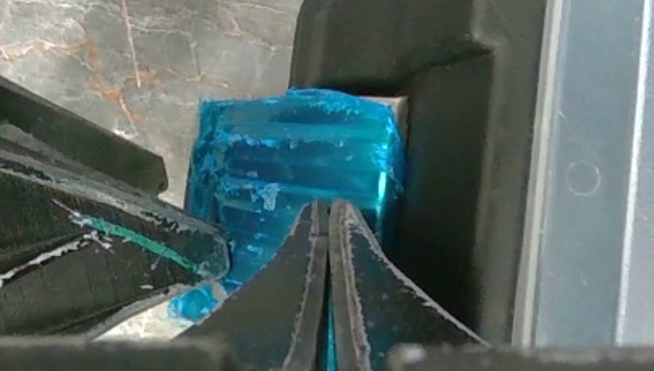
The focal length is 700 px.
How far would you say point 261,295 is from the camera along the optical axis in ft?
0.310

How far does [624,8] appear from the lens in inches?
4.83

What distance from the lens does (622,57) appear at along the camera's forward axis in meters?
0.123

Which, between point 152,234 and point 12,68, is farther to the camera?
point 12,68

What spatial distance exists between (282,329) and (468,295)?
0.171ft

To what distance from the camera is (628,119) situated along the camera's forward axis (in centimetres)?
12.3

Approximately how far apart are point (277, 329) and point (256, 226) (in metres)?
0.092

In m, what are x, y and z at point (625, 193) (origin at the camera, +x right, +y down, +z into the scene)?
(0.053, 0.001, 0.123)

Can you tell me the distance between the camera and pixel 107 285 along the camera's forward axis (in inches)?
6.46

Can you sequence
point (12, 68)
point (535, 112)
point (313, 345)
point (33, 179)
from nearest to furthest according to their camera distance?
point (313, 345) → point (535, 112) → point (33, 179) → point (12, 68)

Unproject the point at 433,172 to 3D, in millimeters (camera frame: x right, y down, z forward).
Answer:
(21, -3, 140)

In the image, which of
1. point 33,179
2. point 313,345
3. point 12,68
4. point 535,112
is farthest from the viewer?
point 12,68

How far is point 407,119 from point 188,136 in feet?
0.614

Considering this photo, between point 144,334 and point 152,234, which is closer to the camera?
point 152,234

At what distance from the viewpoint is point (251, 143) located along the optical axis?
17.3 centimetres

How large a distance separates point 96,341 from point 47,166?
0.403 feet

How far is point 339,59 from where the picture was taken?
0.175m

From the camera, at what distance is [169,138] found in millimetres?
320

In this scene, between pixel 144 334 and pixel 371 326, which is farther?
pixel 144 334

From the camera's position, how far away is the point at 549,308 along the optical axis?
122 mm

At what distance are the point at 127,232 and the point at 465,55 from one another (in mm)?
86

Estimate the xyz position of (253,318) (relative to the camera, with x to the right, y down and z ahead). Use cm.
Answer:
(-0.9, 1.6, 8.7)

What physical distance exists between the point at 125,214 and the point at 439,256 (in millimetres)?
71
